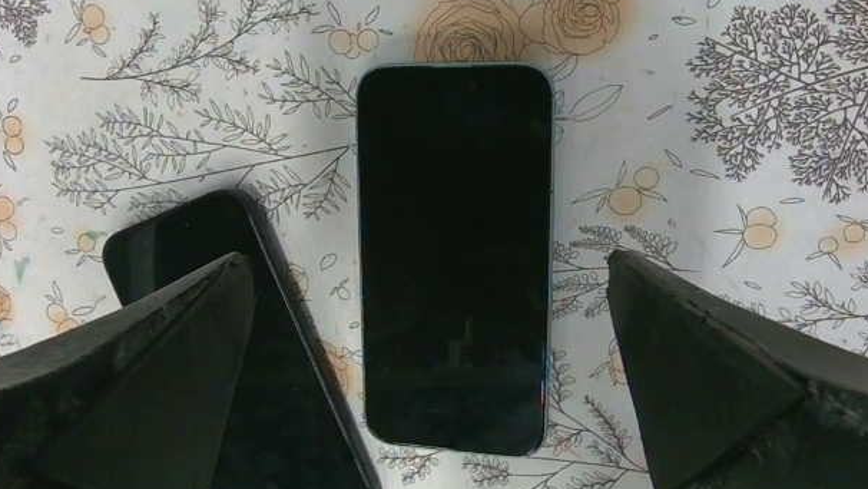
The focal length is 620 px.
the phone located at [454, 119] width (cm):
7.0
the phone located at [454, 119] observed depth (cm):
21.9
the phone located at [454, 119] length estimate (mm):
144
